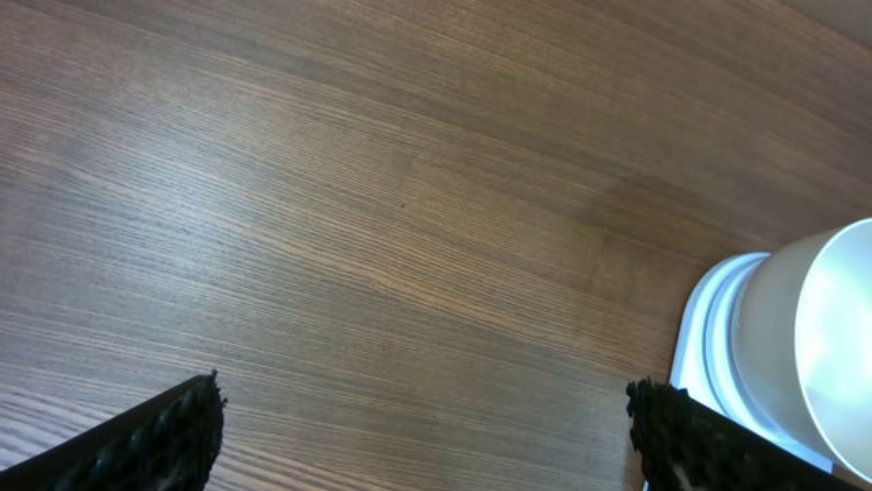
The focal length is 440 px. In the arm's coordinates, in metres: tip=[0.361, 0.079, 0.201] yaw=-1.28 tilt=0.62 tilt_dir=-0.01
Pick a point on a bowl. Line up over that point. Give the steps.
Bowl: at (818, 343)
Spot straight below the gripper: (373, 335)
Gap right in the picture ≈ 0.343 m
Gap up in the picture ≈ -0.008 m
Picture right, in the arm's axes = (cos(yaw), sin(yaw)) = (cos(-1.28), sin(-1.28)) = (0.287, -0.958)
Picture up, in the arm's axes = (-sin(yaw), cos(yaw)) = (0.958, 0.287)
Move = gap right × picture right + gap up × picture up = 0.343 × (0.287, -0.958) + (-0.008) × (0.958, 0.287) = (0.091, -0.331) m
Goal = tip + move = (0.361, 0.079) + (0.091, -0.331) = (0.452, -0.252) m
Distance to move = √(0.091² + (-0.331)²) = 0.343 m
Lined up already (within 0.02 m)? 0.343 ≥ 0.02, so no
